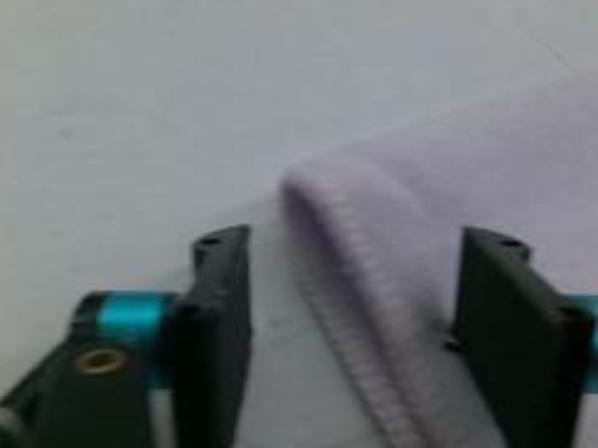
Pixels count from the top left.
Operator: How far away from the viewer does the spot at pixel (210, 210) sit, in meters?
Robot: Maybe 0.125 meters.
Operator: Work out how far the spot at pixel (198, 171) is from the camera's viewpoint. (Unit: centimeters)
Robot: Roughly 13.2 centimeters from the viewpoint.
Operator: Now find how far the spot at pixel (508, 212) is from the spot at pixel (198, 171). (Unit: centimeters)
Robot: I'd say 7.3 centimeters.
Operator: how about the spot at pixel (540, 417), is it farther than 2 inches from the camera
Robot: yep
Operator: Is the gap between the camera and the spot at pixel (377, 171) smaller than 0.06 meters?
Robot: nope
